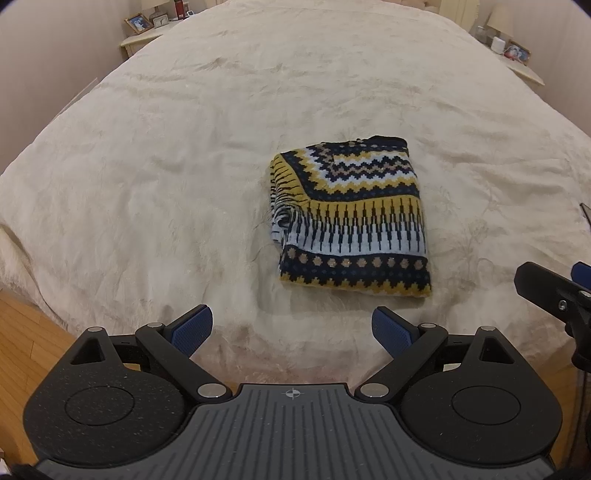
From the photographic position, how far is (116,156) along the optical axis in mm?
418

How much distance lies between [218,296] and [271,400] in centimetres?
27.2

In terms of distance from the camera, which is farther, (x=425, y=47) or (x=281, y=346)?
(x=425, y=47)

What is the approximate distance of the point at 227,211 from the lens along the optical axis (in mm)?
374

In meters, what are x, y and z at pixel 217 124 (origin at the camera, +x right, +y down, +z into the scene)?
(-0.147, -0.239, 0.466)

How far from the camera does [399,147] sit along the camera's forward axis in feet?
1.30

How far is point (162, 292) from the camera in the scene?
0.31 metres

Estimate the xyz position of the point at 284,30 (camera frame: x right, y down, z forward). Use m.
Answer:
(-0.041, -0.769, 0.729)

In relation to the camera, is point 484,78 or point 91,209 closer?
point 91,209

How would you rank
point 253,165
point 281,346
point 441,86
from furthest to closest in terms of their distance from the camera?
1. point 441,86
2. point 253,165
3. point 281,346

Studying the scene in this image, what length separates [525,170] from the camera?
1.271 feet

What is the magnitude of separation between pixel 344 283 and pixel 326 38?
83.6 centimetres

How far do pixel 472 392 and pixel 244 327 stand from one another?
0.27 m

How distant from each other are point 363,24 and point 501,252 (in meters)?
1.00

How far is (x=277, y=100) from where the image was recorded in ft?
1.67

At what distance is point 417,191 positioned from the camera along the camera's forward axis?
0.34 meters

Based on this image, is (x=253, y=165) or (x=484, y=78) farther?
(x=484, y=78)

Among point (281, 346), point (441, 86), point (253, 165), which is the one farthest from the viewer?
point (441, 86)

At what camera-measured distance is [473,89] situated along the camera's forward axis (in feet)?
1.87

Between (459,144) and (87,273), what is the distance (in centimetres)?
68.1

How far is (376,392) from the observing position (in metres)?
0.06

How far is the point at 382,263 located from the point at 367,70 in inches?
22.57

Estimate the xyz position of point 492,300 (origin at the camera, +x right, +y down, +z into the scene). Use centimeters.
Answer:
(28.0, 6.9, 31.5)
